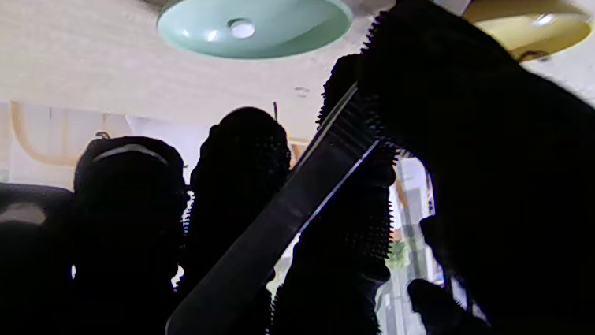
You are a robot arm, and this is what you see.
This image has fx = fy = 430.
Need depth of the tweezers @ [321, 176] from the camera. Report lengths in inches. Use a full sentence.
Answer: From where the picture was taken, the tweezers @ [321, 176] is about 3.8in away.
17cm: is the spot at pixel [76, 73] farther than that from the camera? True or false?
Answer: True
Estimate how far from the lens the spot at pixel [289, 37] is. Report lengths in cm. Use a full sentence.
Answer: The spot at pixel [289, 37] has a depth from the camera of 25.9cm.
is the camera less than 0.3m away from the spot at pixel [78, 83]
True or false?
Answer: False
